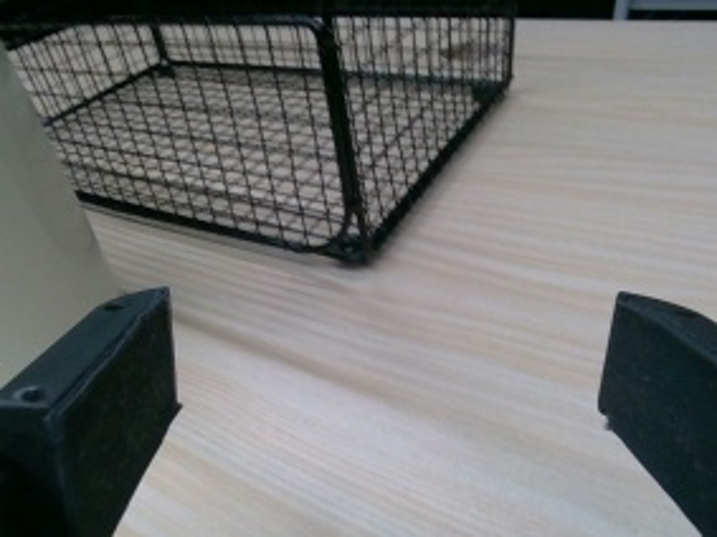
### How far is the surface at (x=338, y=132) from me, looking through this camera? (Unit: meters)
0.203 meters

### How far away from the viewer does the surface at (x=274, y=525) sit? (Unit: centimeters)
15.3 centimeters

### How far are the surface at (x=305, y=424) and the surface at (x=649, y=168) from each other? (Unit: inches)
8.2 inches

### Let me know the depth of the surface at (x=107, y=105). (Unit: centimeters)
45.4 centimeters

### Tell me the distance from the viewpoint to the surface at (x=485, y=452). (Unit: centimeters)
16.4 centimeters

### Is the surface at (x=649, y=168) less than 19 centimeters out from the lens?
no

